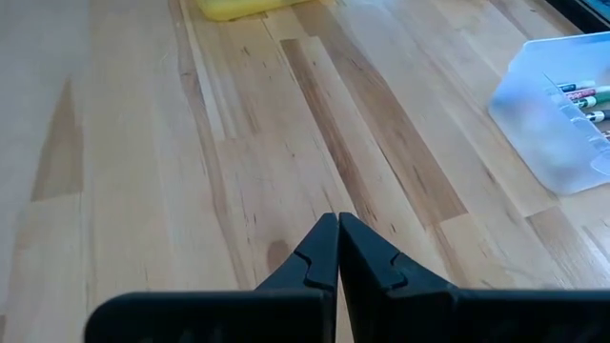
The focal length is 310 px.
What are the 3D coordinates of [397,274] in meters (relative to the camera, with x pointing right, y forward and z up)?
(0.018, 0.063, -0.021)

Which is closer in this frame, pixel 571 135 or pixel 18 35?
pixel 571 135

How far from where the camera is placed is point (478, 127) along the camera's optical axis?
29.4 centimetres

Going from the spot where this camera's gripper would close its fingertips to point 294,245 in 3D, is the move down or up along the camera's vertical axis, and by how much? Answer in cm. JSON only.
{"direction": "down", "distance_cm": 3.3}

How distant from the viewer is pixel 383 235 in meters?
0.225

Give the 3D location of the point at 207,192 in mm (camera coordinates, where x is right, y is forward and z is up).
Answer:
(-76, 225, -16)

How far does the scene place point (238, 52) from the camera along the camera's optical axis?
0.307 metres

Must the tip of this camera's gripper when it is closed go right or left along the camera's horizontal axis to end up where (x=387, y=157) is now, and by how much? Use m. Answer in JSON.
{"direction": "right", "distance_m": 0.054}

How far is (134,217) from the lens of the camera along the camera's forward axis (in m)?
0.209

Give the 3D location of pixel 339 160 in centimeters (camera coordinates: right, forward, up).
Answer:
(2.3, 25.4, 0.9)

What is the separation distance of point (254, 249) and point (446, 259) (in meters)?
0.137

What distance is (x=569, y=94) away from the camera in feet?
1.051

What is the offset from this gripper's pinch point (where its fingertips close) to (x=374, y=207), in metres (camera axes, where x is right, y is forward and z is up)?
(0.037, 0.127, -0.009)

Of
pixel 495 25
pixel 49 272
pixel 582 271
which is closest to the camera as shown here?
pixel 49 272

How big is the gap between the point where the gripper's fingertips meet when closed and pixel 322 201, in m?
0.124

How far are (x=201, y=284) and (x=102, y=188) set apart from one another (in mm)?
102

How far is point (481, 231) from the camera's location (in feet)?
0.778

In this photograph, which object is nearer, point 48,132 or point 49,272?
point 49,272

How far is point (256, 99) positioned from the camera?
0.278m

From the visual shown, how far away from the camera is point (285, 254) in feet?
0.686

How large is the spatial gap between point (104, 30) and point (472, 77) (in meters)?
0.383

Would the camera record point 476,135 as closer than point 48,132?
No

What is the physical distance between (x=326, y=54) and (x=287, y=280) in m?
0.298

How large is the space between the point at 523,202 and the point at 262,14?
32.0 cm

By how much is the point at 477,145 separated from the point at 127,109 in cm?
30.9

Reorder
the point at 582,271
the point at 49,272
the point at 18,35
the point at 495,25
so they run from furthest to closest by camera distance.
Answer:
the point at 495,25, the point at 18,35, the point at 582,271, the point at 49,272

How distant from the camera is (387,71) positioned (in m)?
0.320
